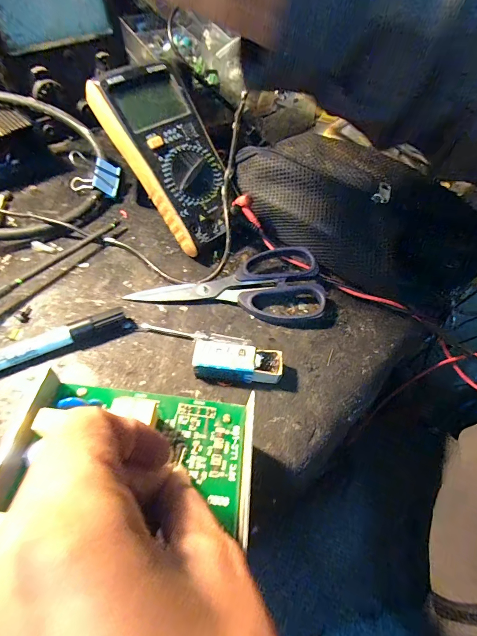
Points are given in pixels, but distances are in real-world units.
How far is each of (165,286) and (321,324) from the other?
148mm

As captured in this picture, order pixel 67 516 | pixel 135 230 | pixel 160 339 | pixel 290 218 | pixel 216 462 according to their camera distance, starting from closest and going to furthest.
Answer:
1. pixel 67 516
2. pixel 216 462
3. pixel 160 339
4. pixel 290 218
5. pixel 135 230

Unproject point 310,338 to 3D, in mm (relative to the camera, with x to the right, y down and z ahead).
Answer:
(63, 18, 278)

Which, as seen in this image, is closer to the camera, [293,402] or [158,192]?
[293,402]

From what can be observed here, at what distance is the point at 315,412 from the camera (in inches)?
9.48

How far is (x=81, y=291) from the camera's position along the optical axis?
0.29 metres

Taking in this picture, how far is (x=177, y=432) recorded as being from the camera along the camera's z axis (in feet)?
0.55

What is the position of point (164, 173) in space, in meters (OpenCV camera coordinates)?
(-0.068, -0.133, 0.289)

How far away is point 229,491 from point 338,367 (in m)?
0.15

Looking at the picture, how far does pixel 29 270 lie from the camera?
1.016 feet

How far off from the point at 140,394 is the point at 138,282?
15.2 cm

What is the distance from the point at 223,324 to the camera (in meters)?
0.28

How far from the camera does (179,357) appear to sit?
0.26m

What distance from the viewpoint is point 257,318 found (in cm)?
28.7

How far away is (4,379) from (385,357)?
0.31 m

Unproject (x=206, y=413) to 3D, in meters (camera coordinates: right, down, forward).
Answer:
(-0.018, 0.054, 0.177)

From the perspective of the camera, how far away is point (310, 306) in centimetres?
29.7

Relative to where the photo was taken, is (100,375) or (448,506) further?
(448,506)

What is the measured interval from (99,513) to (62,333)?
0.21 metres

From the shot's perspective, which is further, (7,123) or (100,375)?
(7,123)

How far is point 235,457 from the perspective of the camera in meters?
0.17

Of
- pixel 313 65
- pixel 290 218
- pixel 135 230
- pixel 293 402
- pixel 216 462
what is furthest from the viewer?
pixel 135 230

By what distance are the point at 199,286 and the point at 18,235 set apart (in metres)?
0.19
